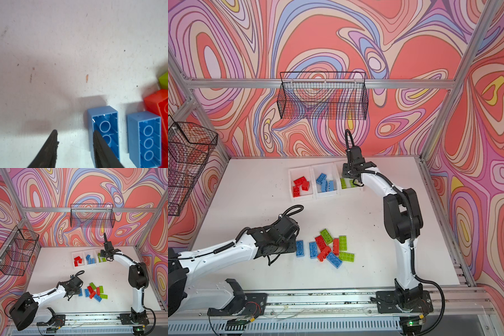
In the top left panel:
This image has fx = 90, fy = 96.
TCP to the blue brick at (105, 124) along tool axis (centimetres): 2.0
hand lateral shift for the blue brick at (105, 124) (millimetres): right 38
